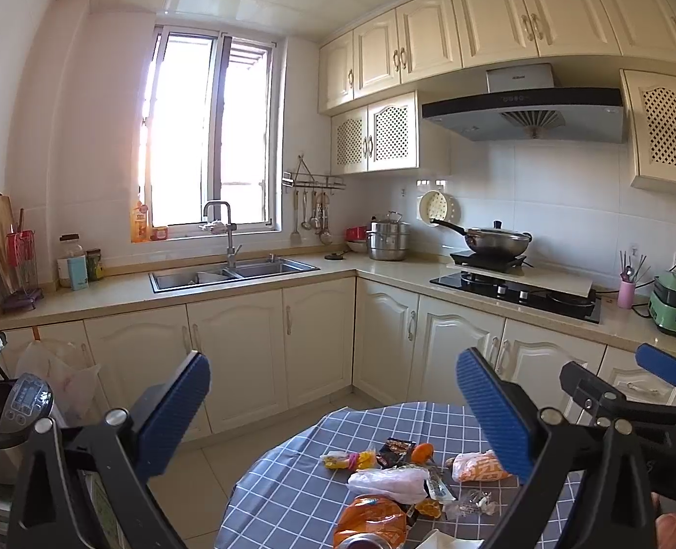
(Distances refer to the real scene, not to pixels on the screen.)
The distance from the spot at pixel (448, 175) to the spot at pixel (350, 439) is 159 centimetres.
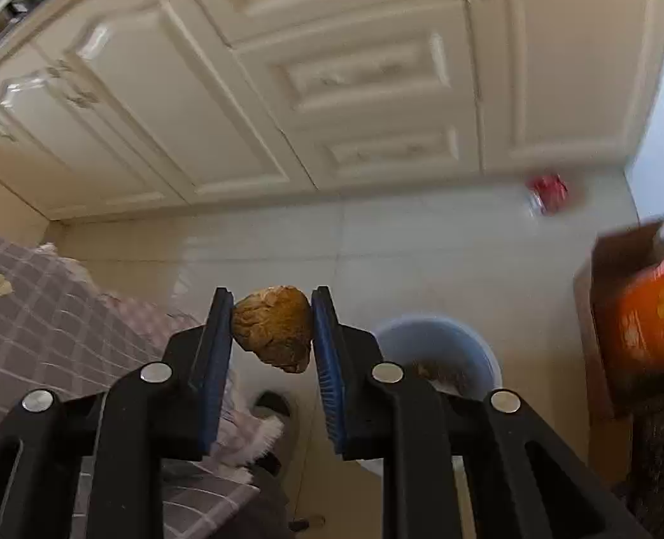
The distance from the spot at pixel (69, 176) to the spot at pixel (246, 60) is 80 centimetres.
